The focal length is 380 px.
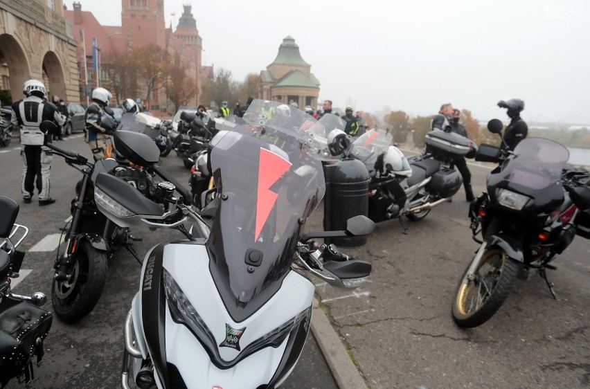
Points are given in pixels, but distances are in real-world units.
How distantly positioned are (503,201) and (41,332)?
3.47 metres

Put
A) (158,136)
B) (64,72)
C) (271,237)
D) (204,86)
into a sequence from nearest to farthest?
(271,237)
(158,136)
(64,72)
(204,86)

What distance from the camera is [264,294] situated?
4.96ft

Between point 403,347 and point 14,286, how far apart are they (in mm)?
3523

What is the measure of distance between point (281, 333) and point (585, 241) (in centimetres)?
637

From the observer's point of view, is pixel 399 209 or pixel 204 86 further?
pixel 204 86

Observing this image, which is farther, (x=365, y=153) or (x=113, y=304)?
(x=365, y=153)

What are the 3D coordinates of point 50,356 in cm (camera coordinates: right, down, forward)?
(-170, 113, 263)

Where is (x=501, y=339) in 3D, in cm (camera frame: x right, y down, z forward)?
(175, 123, 320)

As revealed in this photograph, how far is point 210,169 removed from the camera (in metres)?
2.07

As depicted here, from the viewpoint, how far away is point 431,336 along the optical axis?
3.20m

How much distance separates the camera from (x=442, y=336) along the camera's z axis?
126 inches

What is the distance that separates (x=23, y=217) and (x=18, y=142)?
11.1m

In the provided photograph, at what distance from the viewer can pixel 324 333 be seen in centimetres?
313

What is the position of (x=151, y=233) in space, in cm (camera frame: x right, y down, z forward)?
(-202, 55, 530)

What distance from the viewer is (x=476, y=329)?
10.9 feet

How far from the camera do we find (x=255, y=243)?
1557mm

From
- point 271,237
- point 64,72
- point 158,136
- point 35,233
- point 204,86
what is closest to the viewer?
point 271,237

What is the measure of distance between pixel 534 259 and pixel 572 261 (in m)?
2.16

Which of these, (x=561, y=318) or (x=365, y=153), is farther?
(x=365, y=153)

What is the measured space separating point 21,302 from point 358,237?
5.97 feet

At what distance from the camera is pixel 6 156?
1096 cm

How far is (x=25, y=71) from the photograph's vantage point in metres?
24.9
